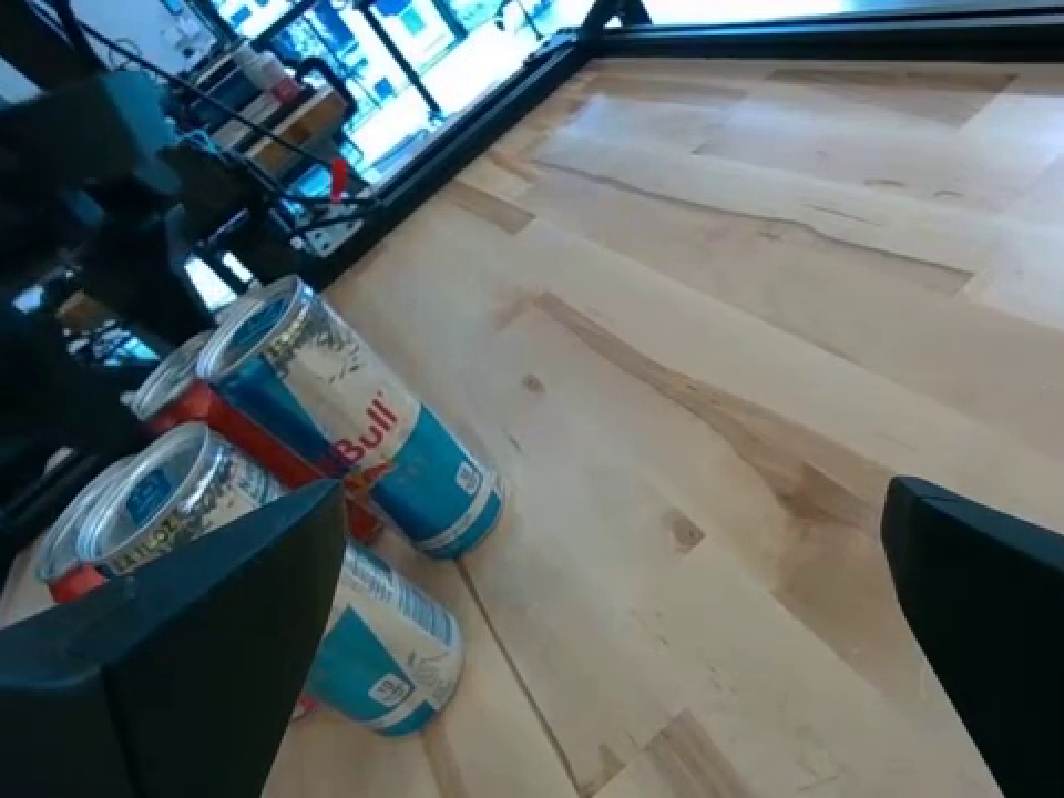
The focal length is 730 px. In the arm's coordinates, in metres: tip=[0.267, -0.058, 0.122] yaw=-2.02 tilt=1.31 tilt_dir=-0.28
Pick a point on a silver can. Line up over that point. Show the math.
Silver can: pixel (191, 486)
Where the gripper would land: below the picture
Offset right in the picture: about -0.134 m
Offset up in the picture: about 0.074 m
Picture right, in the arm's axes = (cos(yaw), sin(yaw)) = (cos(-2.02), sin(-2.02)) = (-0.434, -0.901)
Picture up, in the arm's axes = (-sin(yaw), cos(yaw)) = (0.901, -0.434)
Move = offset right * picture right + offset up * picture up = -0.134 * (-0.434, -0.901) + 0.074 * (0.901, -0.434) = (0.125, 0.089) m
Target = tip + move = (0.267, -0.058) + (0.125, 0.089) = (0.392, 0.031) m
Length of the move = sqrt(0.125^2 + 0.089^2) = 0.153 m
Lined up already (within 0.02 m)? 0.153 >= 0.02, so no
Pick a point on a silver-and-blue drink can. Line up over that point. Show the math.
Silver-and-blue drink can: pixel (289, 364)
Where the gripper would land: below the picture
Offset right in the picture: about -0.126 m
Offset up in the picture: about 0.135 m
Picture right, in the arm's axes = (cos(yaw), sin(yaw)) = (cos(-2.02), sin(-2.02)) = (-0.434, -0.901)
Picture up, in the arm's axes = (-sin(yaw), cos(yaw)) = (0.901, -0.434)
Move = offset right * picture right + offset up * picture up = -0.126 * (-0.434, -0.901) + 0.135 * (0.901, -0.434) = (0.176, 0.055) m
Target = tip + move = (0.267, -0.058) + (0.176, 0.055) = (0.443, -0.003) m
Length of the move = sqrt(0.176^2 + 0.055^2) = 0.184 m
Lined up already (within 0.02 m)? 0.184 >= 0.02, so no
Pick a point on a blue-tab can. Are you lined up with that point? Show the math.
Blue-tab can: pixel (389, 663)
Where the gripper would land: below the picture
Offset right in the picture: about -0.141 m
Offset up in the picture: about 0.070 m
Picture right, in the arm's axes = (cos(yaw), sin(yaw)) = (cos(-2.02), sin(-2.02)) = (-0.434, -0.901)
Picture up, in the arm's axes = (-sin(yaw), cos(yaw)) = (0.901, -0.434)
Move = offset right * picture right + offset up * picture up = -0.141 * (-0.434, -0.901) + 0.070 * (0.901, -0.434) = (0.124, 0.097) m
Target = tip + move = (0.267, -0.058) + (0.124, 0.097) = (0.391, 0.039) m
Length of the move = sqrt(0.124^2 + 0.097^2) = 0.157 m
Lined up (within 0.02 m)? 0.157 >= 0.02, so no
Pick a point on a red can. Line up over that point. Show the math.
Red can: pixel (176, 400)
Where the gripper would land: below the picture
Offset right in the picture: about -0.184 m
Offset up in the picture: about 0.145 m
Picture right, in the arm's axes = (cos(yaw), sin(yaw)) = (cos(-2.02), sin(-2.02)) = (-0.434, -0.901)
Picture up, in the arm's axes = (-sin(yaw), cos(yaw)) = (0.901, -0.434)
Move = offset right * picture right + offset up * picture up = -0.184 * (-0.434, -0.901) + 0.145 * (0.901, -0.434) = (0.211, 0.103) m
Target = tip + move = (0.267, -0.058) + (0.211, 0.103) = (0.478, 0.045) m
Length of the move = sqrt(0.211^2 + 0.103^2) = 0.235 m
Lined up already (within 0.02 m)? 0.235 >= 0.02, so no
